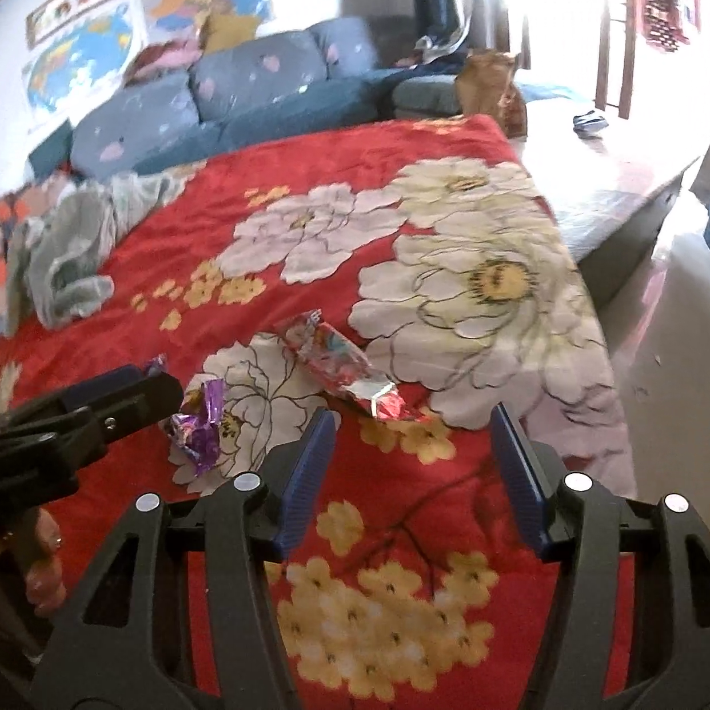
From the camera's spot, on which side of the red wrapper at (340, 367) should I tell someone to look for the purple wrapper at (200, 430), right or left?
Left

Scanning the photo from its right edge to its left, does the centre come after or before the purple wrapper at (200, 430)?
Before

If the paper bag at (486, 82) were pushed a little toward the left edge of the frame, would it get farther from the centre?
No

